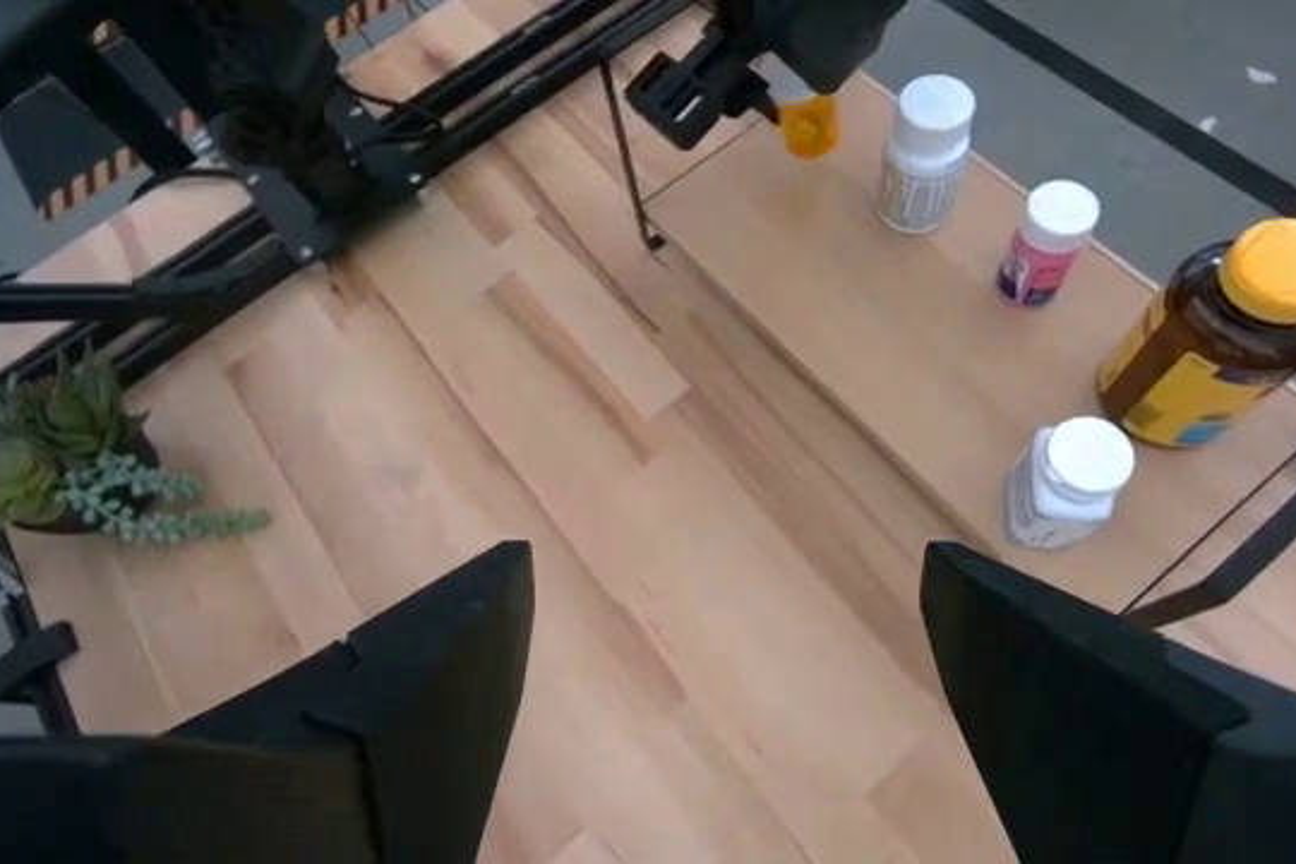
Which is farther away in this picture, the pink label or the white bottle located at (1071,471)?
The more distant is the pink label.
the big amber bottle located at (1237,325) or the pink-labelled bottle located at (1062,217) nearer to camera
That's the big amber bottle.
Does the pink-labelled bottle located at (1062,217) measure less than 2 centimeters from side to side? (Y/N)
N
